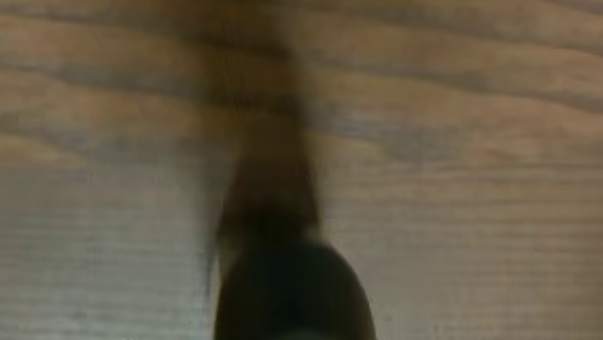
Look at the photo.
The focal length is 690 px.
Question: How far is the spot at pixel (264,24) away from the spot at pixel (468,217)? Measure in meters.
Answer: Just about 0.082 m.

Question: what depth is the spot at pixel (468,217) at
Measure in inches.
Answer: I'd estimate 8.2 in.

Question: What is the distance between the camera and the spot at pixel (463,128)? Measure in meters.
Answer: Its depth is about 0.206 m.

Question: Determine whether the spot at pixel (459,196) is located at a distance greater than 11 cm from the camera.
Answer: yes

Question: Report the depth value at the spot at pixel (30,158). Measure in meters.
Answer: Close to 0.188 m.

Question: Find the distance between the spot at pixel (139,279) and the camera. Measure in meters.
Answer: Maybe 0.196 m.

